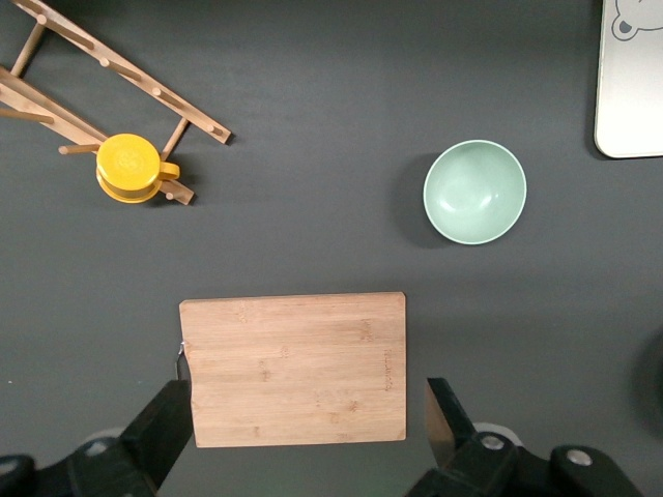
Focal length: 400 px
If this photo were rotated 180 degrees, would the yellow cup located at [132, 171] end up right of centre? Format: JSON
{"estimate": "yes"}
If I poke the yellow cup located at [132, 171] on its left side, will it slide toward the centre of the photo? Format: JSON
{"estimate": "yes"}
